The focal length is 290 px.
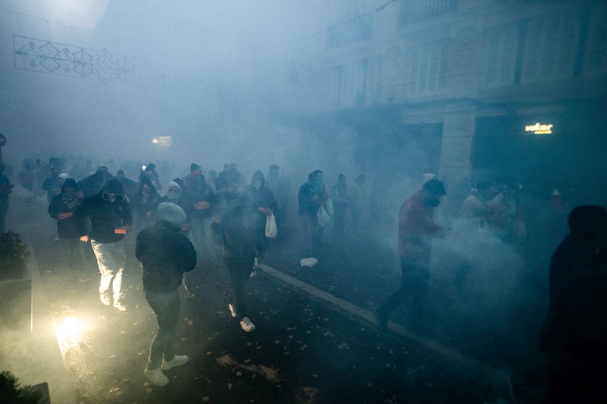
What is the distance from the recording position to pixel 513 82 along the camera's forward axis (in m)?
8.63

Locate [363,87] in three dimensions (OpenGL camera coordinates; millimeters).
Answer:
(2644, 5031, -12516)

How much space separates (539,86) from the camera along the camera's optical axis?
798 cm

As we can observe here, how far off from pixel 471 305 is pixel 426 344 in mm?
1498

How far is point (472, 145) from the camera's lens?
931 centimetres

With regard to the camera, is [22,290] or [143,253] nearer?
[143,253]

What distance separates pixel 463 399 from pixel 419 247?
1.53 metres

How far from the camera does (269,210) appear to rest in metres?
4.79

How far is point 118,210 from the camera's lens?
4.09 meters

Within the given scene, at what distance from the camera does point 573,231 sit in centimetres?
230

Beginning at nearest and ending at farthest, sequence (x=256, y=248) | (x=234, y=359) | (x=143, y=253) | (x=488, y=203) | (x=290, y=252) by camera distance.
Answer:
(x=143, y=253) → (x=234, y=359) → (x=256, y=248) → (x=488, y=203) → (x=290, y=252)

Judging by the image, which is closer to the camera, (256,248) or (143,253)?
(143,253)

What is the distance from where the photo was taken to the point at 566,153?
7887mm

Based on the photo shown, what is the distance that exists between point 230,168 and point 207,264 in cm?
389

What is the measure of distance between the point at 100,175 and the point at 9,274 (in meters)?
3.66

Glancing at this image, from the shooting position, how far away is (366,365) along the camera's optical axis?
3.12m

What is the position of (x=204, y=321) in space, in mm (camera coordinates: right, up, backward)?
(-1383, -1666, -3979)

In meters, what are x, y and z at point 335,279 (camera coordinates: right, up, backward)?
(0.60, -1.46, -5.34)

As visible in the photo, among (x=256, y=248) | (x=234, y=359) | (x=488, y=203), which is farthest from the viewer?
(x=488, y=203)

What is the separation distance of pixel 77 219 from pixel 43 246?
4.42 m

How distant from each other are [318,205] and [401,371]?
3736mm

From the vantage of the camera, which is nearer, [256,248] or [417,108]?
[256,248]

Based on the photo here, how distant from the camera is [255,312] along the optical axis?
4.21 meters
